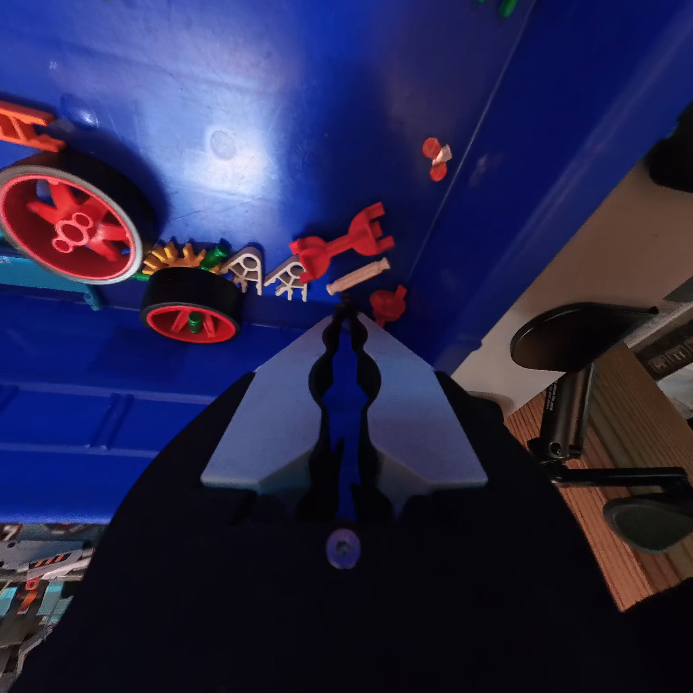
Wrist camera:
Q: For this image, determine the depth of the spot at pixel column 629, row 342.
A: 154.4 centimeters.
Q: I'd like to know the distance between the spot at pixel column 247, row 230 and the spot at pixel column 559, row 89.
A: 11.2 centimeters.
Q: am i right that the spot at pixel column 559, row 89 is further from camera than the spot at pixel column 448, row 351
A: No.
Q: Depth estimate for the spot at pixel column 109, row 43, please.
A: 8.3 centimeters.
Q: What distance is the spot at pixel column 247, row 230 from the camera at?
A: 12.8 centimeters.
Q: Between the spot at pixel column 553, row 455 and the spot at pixel column 690, row 129, which is nearer the lens?
A: The spot at pixel column 690, row 129.
Q: Using depth, how far is the spot at pixel column 690, row 129 from the spot at pixel column 553, row 455?
A: 23.4 centimeters.
